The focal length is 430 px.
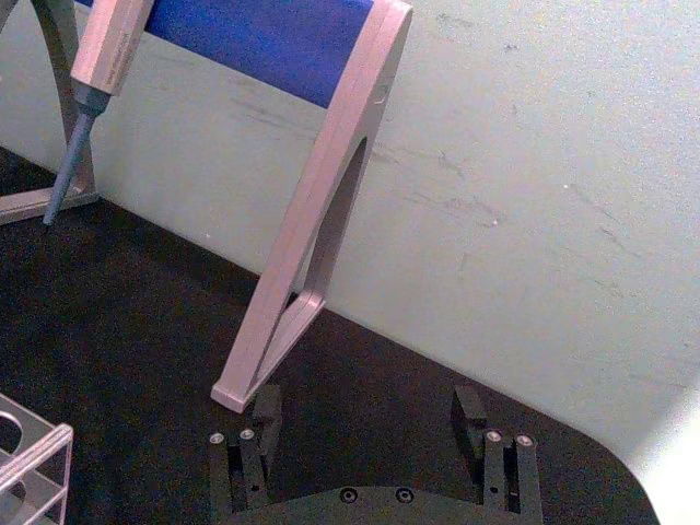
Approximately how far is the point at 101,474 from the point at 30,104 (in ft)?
1.479

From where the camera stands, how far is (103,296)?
1.141 feet

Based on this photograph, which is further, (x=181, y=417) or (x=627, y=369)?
(x=627, y=369)

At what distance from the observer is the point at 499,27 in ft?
1.096

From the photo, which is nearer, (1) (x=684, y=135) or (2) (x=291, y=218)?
(2) (x=291, y=218)

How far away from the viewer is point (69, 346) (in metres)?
0.293

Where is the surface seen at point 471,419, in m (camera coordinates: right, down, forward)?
(0.042, 0.053, 0.145)

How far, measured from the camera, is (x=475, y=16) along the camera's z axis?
13.23 inches

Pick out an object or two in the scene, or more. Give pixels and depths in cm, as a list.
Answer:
- rack (27, 459): 14.8 cm

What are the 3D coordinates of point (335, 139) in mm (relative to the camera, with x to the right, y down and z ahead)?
(-7, -73, 256)

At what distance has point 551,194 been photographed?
0.366 metres

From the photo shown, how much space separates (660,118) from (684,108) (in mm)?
16

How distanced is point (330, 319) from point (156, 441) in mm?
208

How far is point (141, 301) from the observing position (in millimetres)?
360

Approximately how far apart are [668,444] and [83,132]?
21.99 inches

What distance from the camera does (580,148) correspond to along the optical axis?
0.349 meters

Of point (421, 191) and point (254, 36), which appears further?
point (421, 191)

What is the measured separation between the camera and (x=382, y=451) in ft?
1.007
